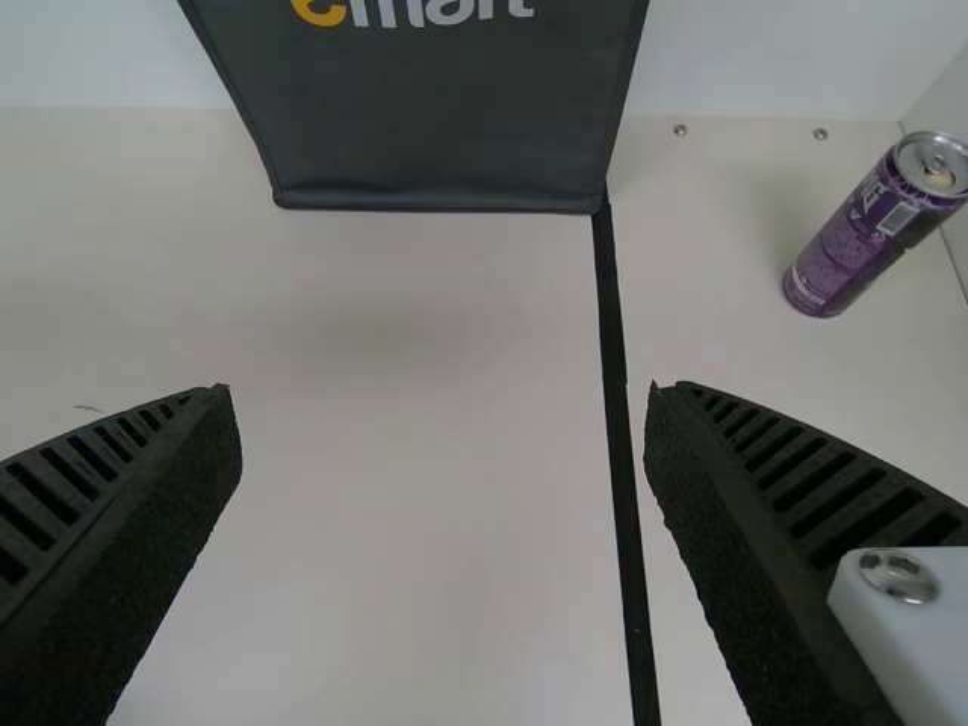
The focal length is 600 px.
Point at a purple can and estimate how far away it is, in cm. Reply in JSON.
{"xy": [915, 188], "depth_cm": 36.9}
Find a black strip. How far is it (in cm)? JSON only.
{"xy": [643, 681], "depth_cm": 38.3}
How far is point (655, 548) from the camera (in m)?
0.418
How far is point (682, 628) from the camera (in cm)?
39.6
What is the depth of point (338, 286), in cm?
50.0
